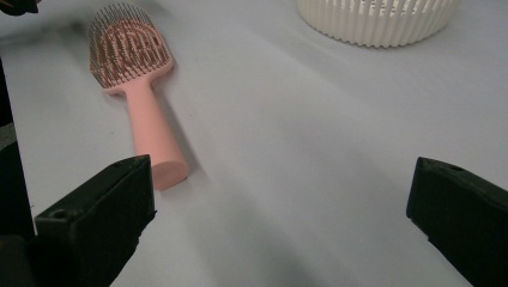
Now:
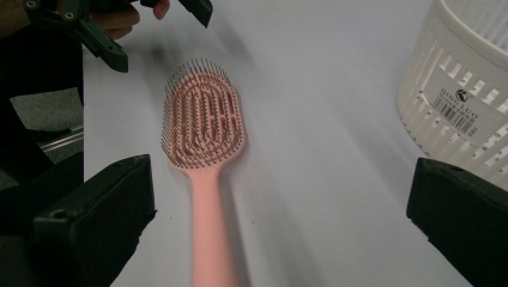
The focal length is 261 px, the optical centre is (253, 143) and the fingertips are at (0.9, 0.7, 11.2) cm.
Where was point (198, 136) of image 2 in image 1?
[127, 63]
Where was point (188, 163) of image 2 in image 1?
[119, 82]
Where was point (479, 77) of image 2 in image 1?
out of view
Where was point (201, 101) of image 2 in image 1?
[127, 41]
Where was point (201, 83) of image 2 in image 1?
[125, 28]
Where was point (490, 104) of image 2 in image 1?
out of view
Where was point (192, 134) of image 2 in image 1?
[121, 63]
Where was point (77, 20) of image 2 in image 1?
out of view
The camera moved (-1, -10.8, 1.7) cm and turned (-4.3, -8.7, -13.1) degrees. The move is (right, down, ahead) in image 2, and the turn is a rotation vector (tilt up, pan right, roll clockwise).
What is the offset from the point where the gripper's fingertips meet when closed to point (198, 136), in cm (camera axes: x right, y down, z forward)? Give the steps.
Same point in image 1: (127, 63)
Lens distortion: small
Corrected for the turn = (127, 63) rotated by (4.3, 8.7, 13.1) degrees = (192, 24)
Shift in y = 24 − 136 = -112 px
Pixels from centre = 24 − 143 = -119 px
Depth = (focal length × move down − pixels from centre × move ahead) / shift = (261 × (-10.8) − (-119) × 1.7) / (-112) = (-2818.8 − (-202.3)) / (-112) = -2616.5 / (-112) = 23.4 cm
Right of the camera = (x − centre x) × depth / focal length = (198 − 253) × 23.4 / 261 = -4.9 cm
Down from the camera = (y − centre y) × depth / focal length = (136 − 143) × 23.4 / 261 = -0.6 cm
Offset = (right, down, depth) − fingertips = (-4.9, -0.6, 23.4) − (0.9, 0.7, 11.2) = (-5.8, -1.3, 12.2) cm
Between the fingers? no
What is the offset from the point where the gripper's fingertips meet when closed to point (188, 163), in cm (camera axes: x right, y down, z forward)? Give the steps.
Same point in image 1: (119, 82)
Lens distortion: small
Corrected for the turn = (119, 82) rotated by (4.3, 8.7, 13.1) degrees = (181, 42)
Shift in y = 42 − 163 = -121 px
Pixels from centre = 42 − 143 = -101 px
Depth = (focal length × move down − pixels from centre × move ahead) / shift = (261 × (-10.8) − (-101) × 1.7) / (-121) = (-2818.8 − (-171.7)) / (-121) = -2647.1 / (-121) = 21.9 cm
Right of the camera = (x − centre x) × depth / focal length = (188 − 253) × 21.9 / 261 = -5.5 cm
Down from the camera = (y − centre y) × depth / focal length = (163 − 143) × 21.9 / 261 = 1.7 cm
Offset = (right, down, depth) − fingertips = (-5.5, 1.7, 21.9) − (0.9, 0.7, 11.2) = (-6.4, 1.0, 10.7) cm
Between the fingers? no
